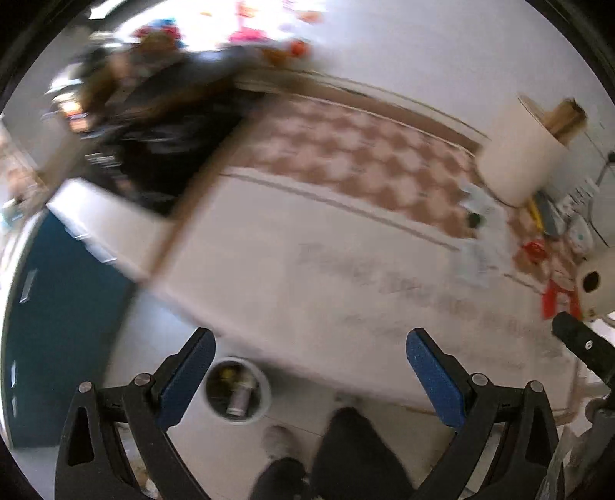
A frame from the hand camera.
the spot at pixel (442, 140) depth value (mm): 450
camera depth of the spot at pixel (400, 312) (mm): 287
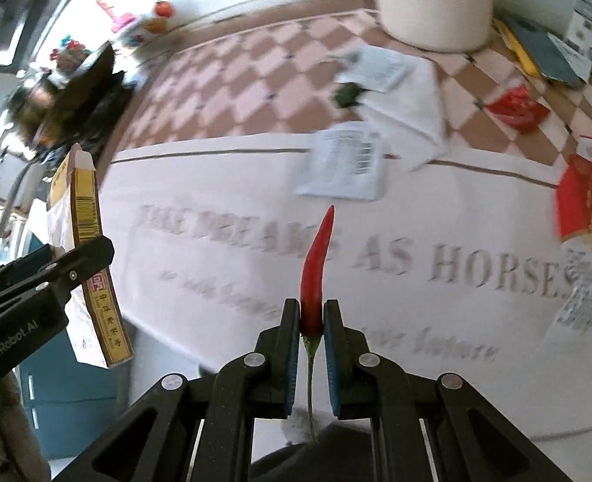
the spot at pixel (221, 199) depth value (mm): 291
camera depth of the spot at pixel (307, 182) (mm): 262
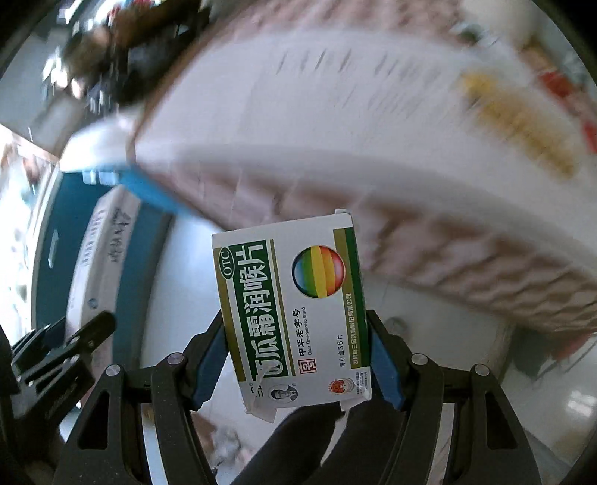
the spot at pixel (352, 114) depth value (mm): 149
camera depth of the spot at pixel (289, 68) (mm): 176
